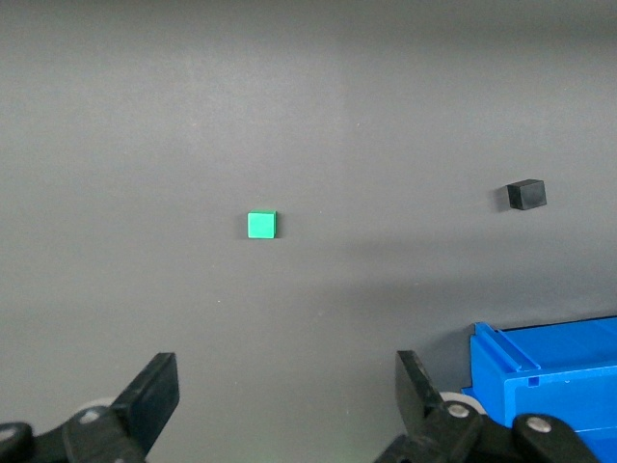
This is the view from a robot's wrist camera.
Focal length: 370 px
When you look at this photo, can you tell me which of the two, the surface at x=513, y=354 or the surface at x=250, y=284, is positioned farther away from the camera that took it?
The surface at x=250, y=284
Between the surface at x=325, y=387 and the surface at x=360, y=108, which is nearer the lens?
The surface at x=360, y=108
The surface at x=324, y=407 is how far from the camera?
0.627 m
Looking at this photo, what's the depth of the surface at x=234, y=351?
0.605 m
Looking at this photo, what's the depth of the surface at x=100, y=247?
0.568 m
If I drew a straight line from the surface at x=234, y=351 to the surface at x=513, y=354, how long would it be?
0.411 m
